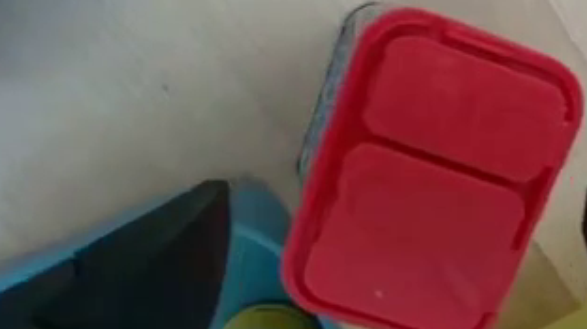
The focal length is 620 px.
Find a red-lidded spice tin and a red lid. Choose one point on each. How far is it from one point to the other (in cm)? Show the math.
Red-lidded spice tin: pixel (431, 170), depth: about 12.1 cm
Red lid: pixel (322, 175), depth: about 12.1 cm
Offset across the image: about 2.2 cm
Depth offset = 12.1 - 12.1 = 0.0 cm
Straight-line distance = sqrt(offset across the image^2 + depth offset^2) = sqrt(2.2^2 + 0.0^2) = 2.2 cm
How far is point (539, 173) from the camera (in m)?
0.123
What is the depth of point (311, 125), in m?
0.193
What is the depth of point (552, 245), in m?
0.214
